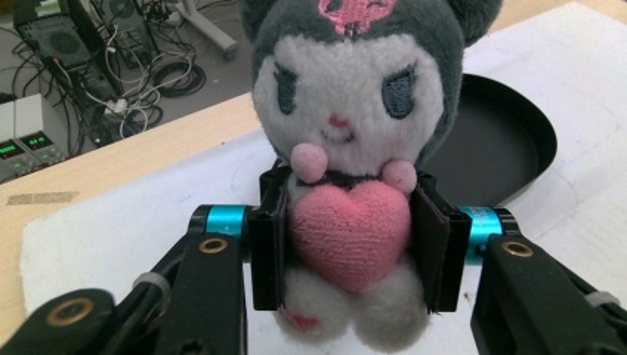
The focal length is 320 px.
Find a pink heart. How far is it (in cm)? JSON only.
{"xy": [349, 225], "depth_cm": 7.0}
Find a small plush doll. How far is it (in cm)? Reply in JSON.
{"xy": [358, 58], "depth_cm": 6.0}
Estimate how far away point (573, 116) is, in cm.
36.3
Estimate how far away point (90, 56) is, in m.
1.19
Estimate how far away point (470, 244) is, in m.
0.08
